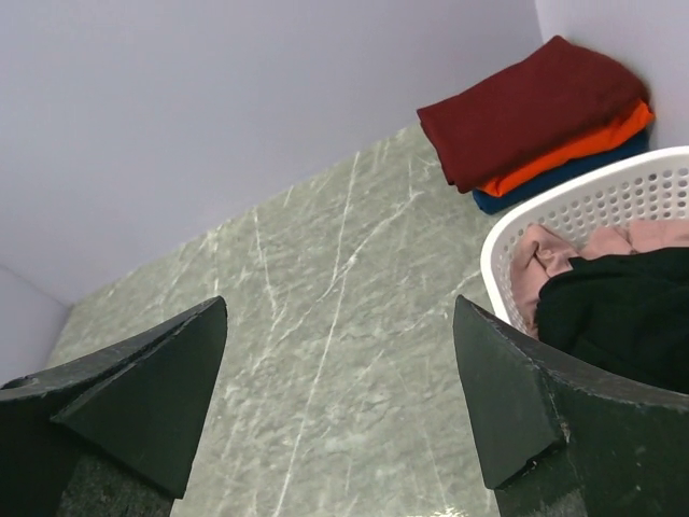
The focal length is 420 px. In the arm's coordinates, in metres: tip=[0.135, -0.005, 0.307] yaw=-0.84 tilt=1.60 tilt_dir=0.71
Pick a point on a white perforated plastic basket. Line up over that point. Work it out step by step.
White perforated plastic basket: pixel (603, 189)
Where the gripper would land: (526, 496)
Gap right in the picture ≈ 0.149 m
Gap up in the picture ≈ 0.238 m
Picture right, in the arm's axes = (cos(yaw), sin(yaw)) = (cos(-0.84), sin(-0.84)) = (0.667, -0.745)
Picture up, in the arm's axes = (-sin(yaw), cos(yaw)) = (0.745, 0.667)
Move = gap right * picture right + gap up * picture up = 0.149 * (0.667, -0.745) + 0.238 * (0.745, 0.667) = (0.277, 0.048) m
New position = tip + move = (0.135, -0.005) + (0.277, 0.048) = (0.412, 0.043) m
Length of the move = sqrt(0.277^2 + 0.048^2) = 0.281 m
Already lined up (within 0.02 m)? 0.281 >= 0.02, so no
